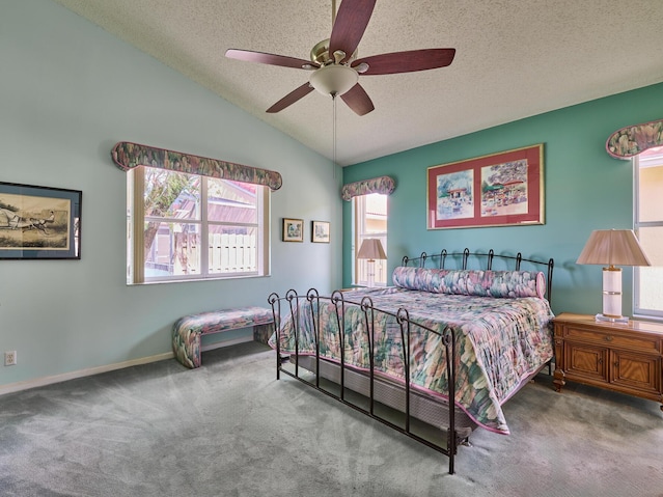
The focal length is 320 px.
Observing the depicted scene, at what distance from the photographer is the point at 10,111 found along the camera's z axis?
2.79 m

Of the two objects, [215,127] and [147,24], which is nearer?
[147,24]

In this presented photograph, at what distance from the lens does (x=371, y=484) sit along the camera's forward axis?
1.69 meters

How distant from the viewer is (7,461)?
187 cm

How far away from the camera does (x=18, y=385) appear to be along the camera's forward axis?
111 inches

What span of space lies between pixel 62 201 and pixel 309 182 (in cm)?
307

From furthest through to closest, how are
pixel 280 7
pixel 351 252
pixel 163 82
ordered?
pixel 351 252 > pixel 163 82 > pixel 280 7

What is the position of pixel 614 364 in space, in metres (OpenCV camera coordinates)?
(2.23, 0.91, 2.51)

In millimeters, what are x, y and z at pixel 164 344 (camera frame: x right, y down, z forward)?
(-1922, 1110, 3678)

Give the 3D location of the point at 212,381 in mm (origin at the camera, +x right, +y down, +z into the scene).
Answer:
(-1137, 1266, 3047)

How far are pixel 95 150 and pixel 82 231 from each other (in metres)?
0.83

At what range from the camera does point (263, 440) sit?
2.09m

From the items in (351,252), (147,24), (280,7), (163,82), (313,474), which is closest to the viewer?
(313,474)

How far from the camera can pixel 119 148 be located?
3279 mm

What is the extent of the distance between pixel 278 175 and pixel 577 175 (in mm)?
3510

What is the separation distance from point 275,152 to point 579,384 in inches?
174

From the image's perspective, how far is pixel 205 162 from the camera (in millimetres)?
3880

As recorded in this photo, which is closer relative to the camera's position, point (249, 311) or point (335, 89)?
point (335, 89)

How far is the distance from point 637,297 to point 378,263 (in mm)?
3022

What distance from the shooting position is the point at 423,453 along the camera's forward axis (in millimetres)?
1921

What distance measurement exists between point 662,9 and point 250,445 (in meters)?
3.92

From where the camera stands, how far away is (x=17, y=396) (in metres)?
2.70

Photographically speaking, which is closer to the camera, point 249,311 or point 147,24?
point 147,24
